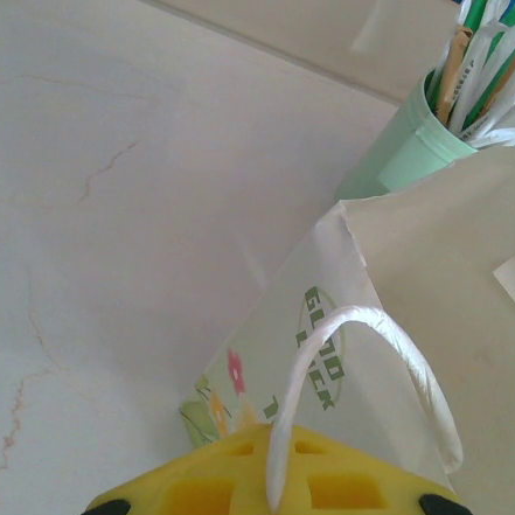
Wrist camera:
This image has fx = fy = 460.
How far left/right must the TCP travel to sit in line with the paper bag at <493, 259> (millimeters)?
101mm to the right
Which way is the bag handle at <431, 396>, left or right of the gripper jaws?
right
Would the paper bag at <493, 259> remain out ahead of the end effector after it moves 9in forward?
no
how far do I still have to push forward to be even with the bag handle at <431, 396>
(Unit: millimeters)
about 17mm
